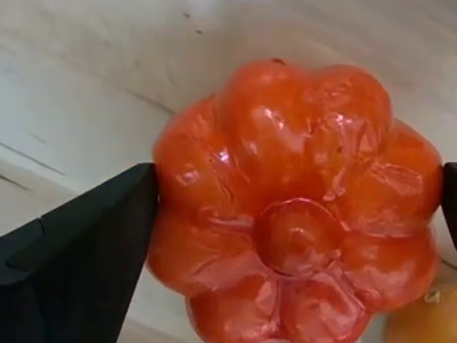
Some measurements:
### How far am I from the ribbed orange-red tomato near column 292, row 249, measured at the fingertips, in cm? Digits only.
2.1

